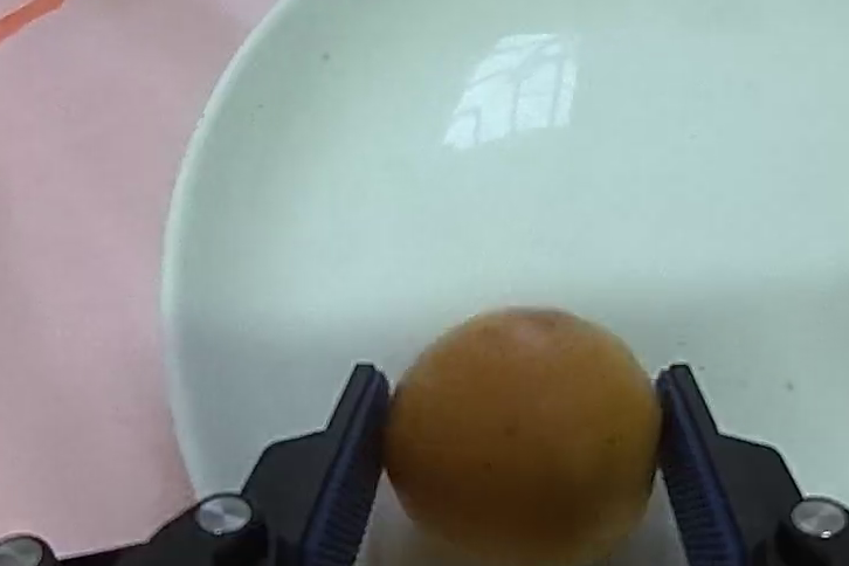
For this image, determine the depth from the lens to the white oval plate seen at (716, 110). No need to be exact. The depth is 0.19 m.
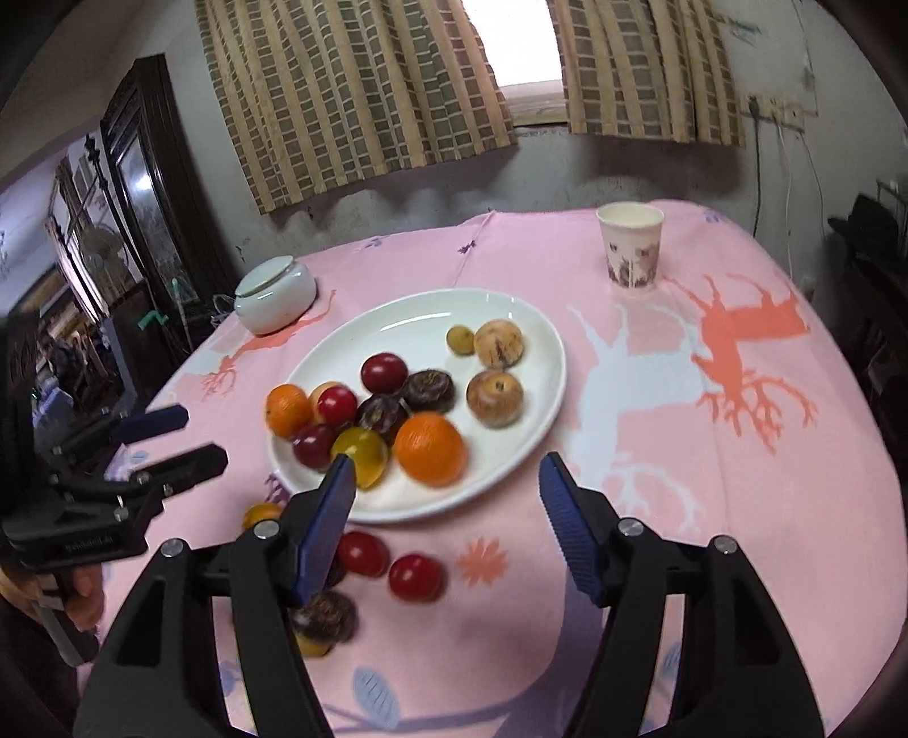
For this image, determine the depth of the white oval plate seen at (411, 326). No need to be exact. The depth is 0.37 m.
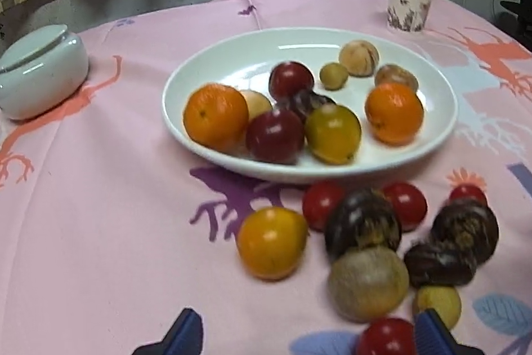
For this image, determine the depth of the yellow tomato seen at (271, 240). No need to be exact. The depth is 0.18 m.
